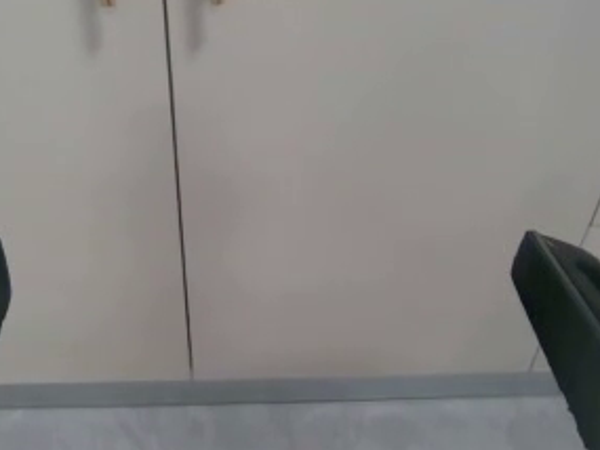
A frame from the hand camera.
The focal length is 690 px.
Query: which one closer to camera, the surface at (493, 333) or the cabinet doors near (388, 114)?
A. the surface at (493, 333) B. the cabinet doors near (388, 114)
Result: B
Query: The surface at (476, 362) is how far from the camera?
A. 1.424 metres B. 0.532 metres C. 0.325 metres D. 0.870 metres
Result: D
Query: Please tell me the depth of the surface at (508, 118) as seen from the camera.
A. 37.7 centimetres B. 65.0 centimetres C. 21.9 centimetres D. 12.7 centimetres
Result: B
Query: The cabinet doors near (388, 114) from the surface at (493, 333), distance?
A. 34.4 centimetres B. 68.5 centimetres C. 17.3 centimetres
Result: A
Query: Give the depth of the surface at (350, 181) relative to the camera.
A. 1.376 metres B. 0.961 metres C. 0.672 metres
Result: C
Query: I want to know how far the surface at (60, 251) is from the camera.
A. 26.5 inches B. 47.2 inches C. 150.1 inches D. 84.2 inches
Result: A
